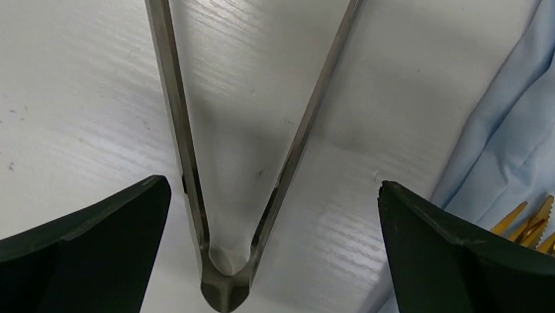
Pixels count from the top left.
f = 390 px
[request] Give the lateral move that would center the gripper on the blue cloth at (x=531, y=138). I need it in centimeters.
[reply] Right: 9.9cm
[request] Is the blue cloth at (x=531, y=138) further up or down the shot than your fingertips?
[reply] Up
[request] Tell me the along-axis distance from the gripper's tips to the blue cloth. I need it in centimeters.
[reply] 1.4cm
